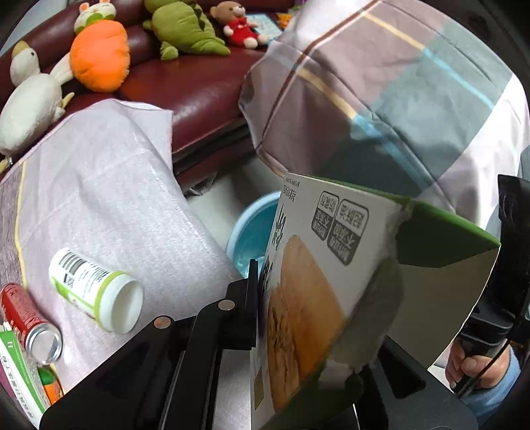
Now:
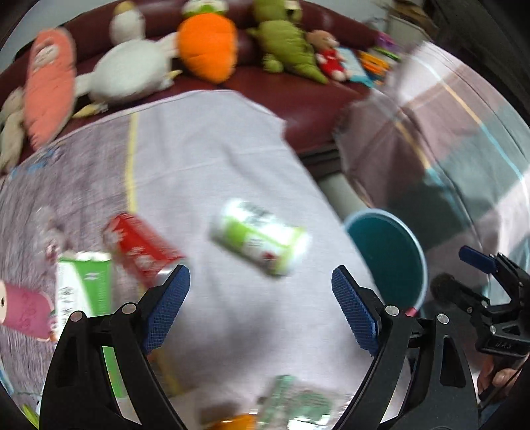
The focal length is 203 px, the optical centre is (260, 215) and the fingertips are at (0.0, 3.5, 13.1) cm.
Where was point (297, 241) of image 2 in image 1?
[102, 298]
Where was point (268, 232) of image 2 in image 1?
[78, 291]
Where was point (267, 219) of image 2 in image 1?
[77, 275]
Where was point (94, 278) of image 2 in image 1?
out of view
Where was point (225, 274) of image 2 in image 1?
[84, 330]
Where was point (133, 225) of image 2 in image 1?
[10, 297]
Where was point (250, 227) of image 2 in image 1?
[67, 287]
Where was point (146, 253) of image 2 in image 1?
[15, 326]
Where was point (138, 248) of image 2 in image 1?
[11, 321]
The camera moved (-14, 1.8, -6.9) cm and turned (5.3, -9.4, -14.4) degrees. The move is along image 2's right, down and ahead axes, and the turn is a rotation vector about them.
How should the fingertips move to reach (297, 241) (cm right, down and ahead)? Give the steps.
Same point in image 1: (102, 298)
Lens distortion: too large to triangulate
Depth by eye: about 18.4 cm
Right of the camera = (x - centre x) * depth / focal length = (297 - 260) * 18.4 / 203 = 3.4 cm
Down from the camera = (y - centre y) * depth / focal length = (241 - 215) * 18.4 / 203 = 2.4 cm
From the fingertips = (right, down, depth) - fingertips = (3.4, 2.4, 18.4) - (0.0, 3.5, 13.1) = (3.4, -1.1, 5.3) cm
Would closing now pinch that exact spot? no
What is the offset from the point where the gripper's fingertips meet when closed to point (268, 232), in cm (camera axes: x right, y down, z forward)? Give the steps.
Same point in image 1: (78, 291)
Lens distortion: too large to triangulate
Depth by eye: about 18.6 cm
Right of the camera = (x - centre x) * depth / focal length = (268 - 260) * 18.6 / 203 = 0.7 cm
Down from the camera = (y - centre y) * depth / focal length = (232 - 215) * 18.6 / 203 = 1.6 cm
From the fingertips = (right, down, depth) - fingertips = (0.7, 1.6, 18.6) - (0.0, 3.5, 13.1) = (0.7, -1.9, 5.5) cm
Would closing now pinch that exact spot? no
